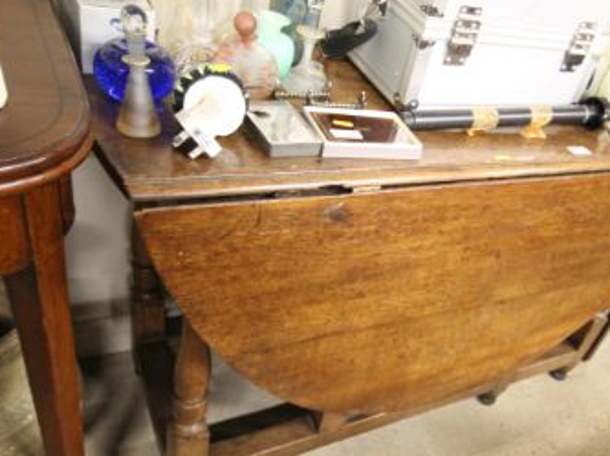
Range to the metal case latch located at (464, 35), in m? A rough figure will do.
1.13 metres
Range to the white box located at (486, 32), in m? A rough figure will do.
1.15 metres
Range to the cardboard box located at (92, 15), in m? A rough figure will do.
0.98 metres
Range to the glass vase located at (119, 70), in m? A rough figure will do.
0.97 metres
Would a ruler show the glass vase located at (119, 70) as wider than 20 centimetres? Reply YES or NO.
NO
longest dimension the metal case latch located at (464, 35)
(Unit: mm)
92 millimetres
